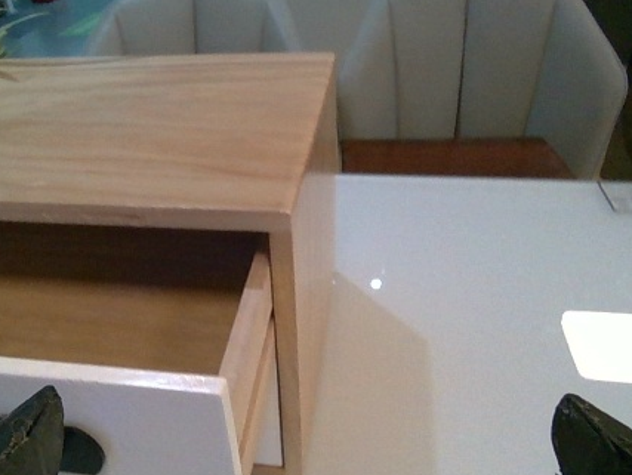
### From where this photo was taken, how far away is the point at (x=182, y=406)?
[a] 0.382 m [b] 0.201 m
[b] 0.201 m

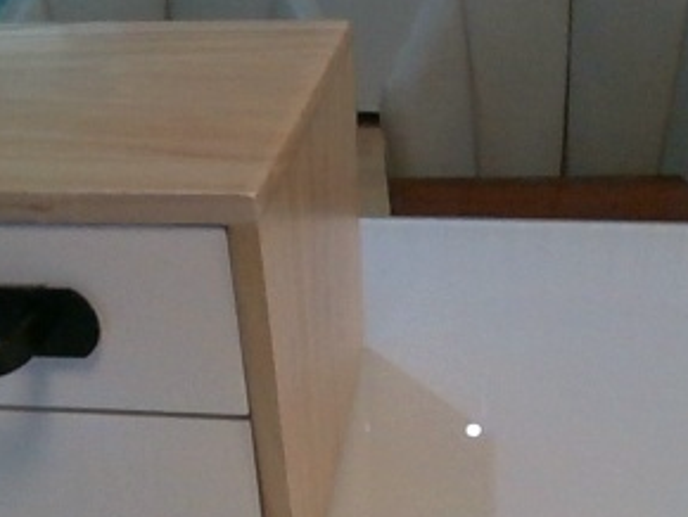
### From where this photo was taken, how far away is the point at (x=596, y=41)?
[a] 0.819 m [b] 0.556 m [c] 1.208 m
[c] 1.208 m

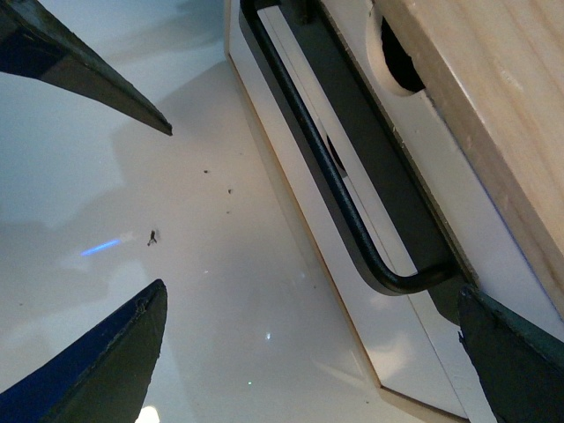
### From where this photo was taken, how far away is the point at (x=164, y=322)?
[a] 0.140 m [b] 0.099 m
[b] 0.099 m

